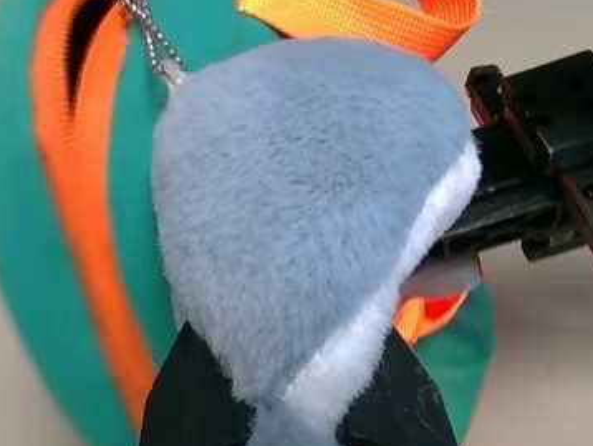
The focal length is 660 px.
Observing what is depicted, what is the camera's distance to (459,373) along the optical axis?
0.277 m

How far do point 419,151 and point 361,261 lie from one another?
0.074 ft

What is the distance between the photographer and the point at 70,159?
15.5 cm

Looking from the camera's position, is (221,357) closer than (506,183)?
Yes

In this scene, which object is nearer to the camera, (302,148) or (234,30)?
(302,148)

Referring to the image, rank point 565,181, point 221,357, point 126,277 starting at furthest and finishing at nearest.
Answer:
point 565,181 → point 126,277 → point 221,357

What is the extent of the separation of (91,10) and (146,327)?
86mm

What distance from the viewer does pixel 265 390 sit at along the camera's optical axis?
87mm

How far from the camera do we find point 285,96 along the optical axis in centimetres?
11.3

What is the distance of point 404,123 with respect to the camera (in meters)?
0.109

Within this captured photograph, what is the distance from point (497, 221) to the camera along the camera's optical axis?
225mm

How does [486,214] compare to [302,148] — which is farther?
[486,214]

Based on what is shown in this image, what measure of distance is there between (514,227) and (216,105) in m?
0.146

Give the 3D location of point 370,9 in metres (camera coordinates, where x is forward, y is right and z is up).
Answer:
(0.189, 0.020, 0.060)

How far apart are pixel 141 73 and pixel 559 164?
0.133 m

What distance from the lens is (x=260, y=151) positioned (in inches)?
4.22

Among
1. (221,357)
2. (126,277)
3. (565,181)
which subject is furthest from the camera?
(565,181)

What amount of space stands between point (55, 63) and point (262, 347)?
0.108 meters

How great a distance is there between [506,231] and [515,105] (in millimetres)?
42

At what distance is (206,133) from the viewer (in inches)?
4.44

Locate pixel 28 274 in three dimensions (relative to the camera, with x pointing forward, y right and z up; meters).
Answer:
(0.167, -0.071, -0.013)

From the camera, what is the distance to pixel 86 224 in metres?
0.154

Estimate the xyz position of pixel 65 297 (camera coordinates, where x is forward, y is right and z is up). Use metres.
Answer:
(0.166, -0.060, -0.019)
